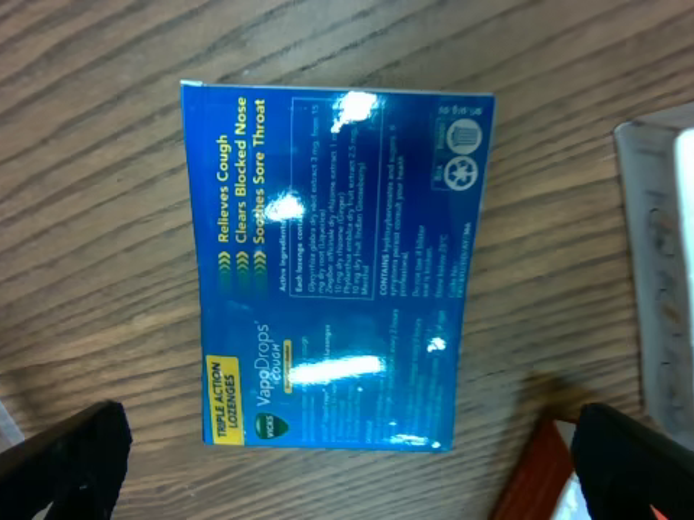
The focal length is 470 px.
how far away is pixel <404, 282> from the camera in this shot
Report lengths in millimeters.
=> 133 millimeters
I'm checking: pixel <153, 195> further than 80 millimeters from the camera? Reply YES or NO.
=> YES
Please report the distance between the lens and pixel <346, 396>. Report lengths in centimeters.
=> 14.6 centimeters
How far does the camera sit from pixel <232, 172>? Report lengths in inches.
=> 5.0 inches
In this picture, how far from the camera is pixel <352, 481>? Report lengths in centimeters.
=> 19.3 centimeters
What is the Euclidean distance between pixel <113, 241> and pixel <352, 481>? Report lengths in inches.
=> 5.2 inches
